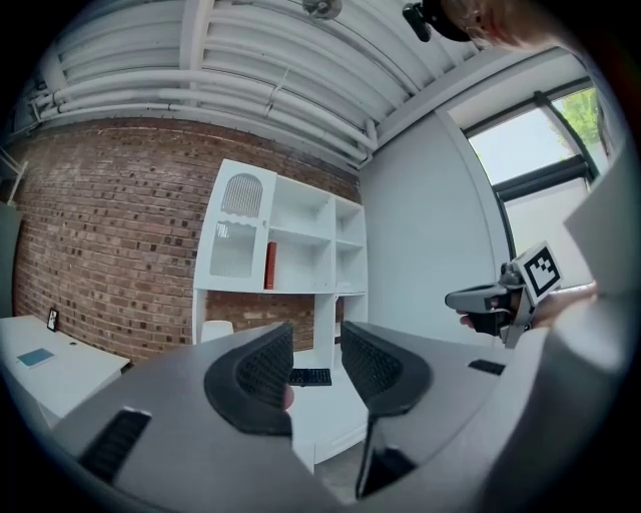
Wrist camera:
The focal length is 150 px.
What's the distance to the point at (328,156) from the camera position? ~143.4 centimetres.
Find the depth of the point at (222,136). ~91.2 centimetres.
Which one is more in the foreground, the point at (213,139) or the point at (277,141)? The point at (213,139).
